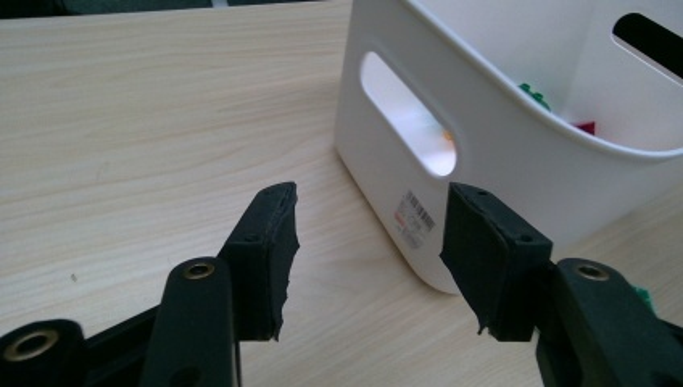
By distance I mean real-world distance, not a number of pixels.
Euclidean point [559, 229]–point [508, 120]	2.4 inches.
point [45, 339] depth estimate	2.2 inches.
camera-to-point [427, 24] distance	5.8 inches.
